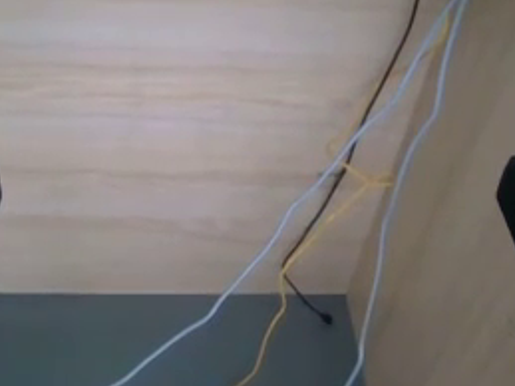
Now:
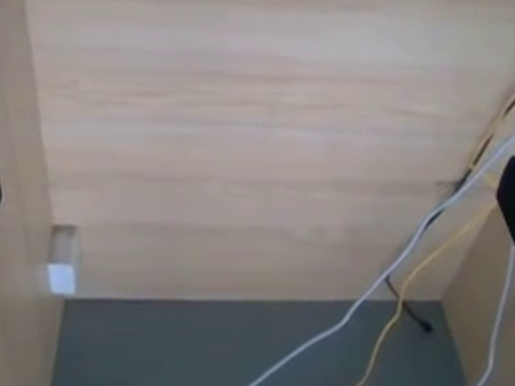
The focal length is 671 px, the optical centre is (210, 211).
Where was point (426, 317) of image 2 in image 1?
[326, 309]
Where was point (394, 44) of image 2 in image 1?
[245, 33]
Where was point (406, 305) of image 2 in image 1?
[302, 298]
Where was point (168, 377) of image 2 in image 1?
[58, 368]
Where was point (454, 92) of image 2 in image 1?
[316, 81]
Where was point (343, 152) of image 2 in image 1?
[214, 142]
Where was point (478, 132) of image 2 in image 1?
[345, 121]
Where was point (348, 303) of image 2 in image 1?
[250, 297]
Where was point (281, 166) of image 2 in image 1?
[155, 157]
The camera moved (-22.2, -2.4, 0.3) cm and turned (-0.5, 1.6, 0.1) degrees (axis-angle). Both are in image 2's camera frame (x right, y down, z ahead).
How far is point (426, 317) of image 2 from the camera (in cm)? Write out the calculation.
In image 1: (326, 309)
Lens distortion: small
Corrected for the turn = (326, 309) rotated by (0.5, -1.6, -0.1) degrees = (307, 302)
Parallax in x = 307 - 426 = -119 px
Pixels from centre = 307 - 210 = 97 px
Depth = (focal length * move right - pixels from centre * move ahead) / parallax = (671 * (-22.2) - 97 * 0.3) / (-119) = (-14896.2 - 29.1) / (-119) = -14925.3 / (-119) = 125.4 cm
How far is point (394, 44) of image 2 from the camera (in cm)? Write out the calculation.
In image 1: (245, 33)
Lens distortion: small
Corrected for the turn = (245, 33) rotated by (0.5, -1.6, -0.1) degrees = (226, 27)
Parallax in x = 226 - 394 = -168 px
Pixels from centre = 226 - 210 = 16 px
Depth = (focal length * move right - pixels from centre * move ahead) / parallax = (671 * (-22.2) - 16 * 0.3) / (-168) = (-14896.2 - 4.8) / (-168) = -14901 / (-168) = 88.7 cm
